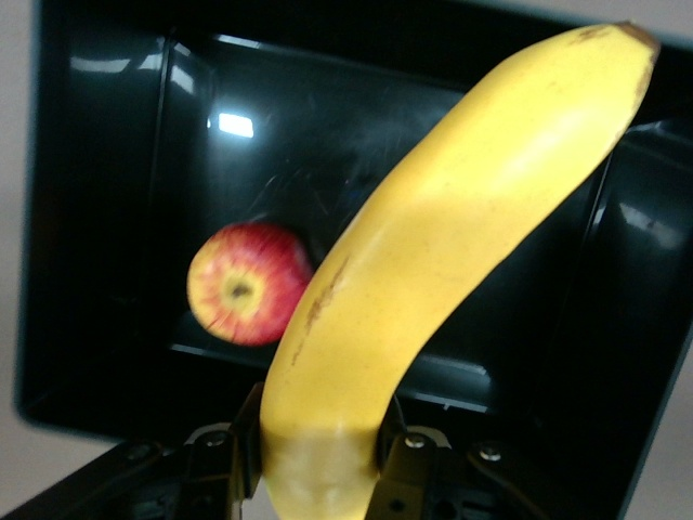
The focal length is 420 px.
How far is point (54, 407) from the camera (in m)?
0.228
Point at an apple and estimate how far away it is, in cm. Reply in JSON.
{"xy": [247, 285], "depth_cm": 23.2}
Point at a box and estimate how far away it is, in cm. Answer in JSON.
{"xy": [97, 217], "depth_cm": 24.4}
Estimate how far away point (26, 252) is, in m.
0.199
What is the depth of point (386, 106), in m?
0.274
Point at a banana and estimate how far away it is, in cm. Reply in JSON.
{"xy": [433, 272], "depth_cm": 10.8}
